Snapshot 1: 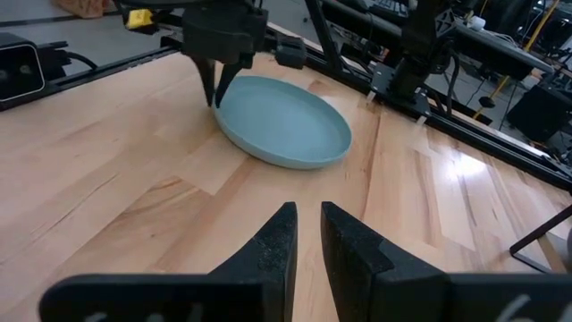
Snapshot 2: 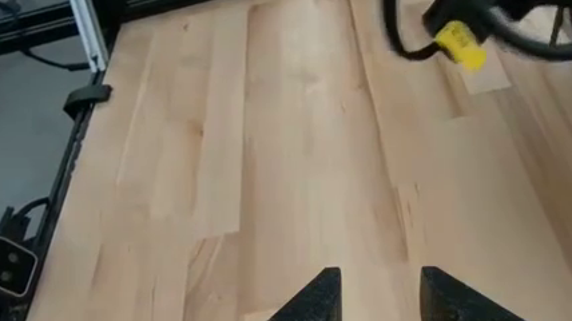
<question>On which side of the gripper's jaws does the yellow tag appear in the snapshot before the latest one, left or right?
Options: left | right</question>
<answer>left</answer>
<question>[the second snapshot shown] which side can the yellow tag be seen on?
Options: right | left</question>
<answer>right</answer>
